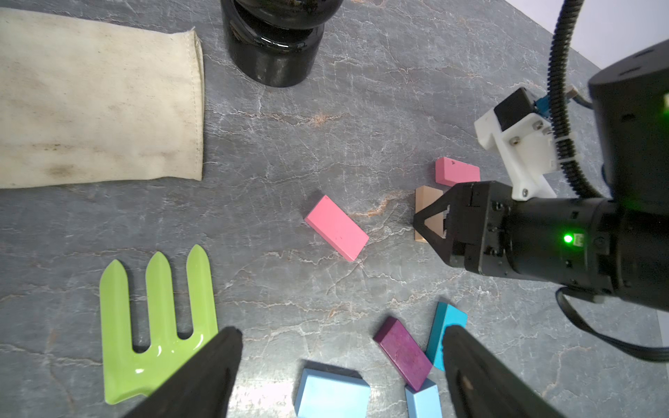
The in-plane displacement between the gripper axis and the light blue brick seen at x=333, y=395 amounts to 0.003 m left and 0.134 m down.
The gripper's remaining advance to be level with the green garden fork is 0.033 m.
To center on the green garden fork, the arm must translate left.
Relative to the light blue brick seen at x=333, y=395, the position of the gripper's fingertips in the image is higher.
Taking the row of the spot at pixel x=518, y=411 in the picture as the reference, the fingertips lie above it.
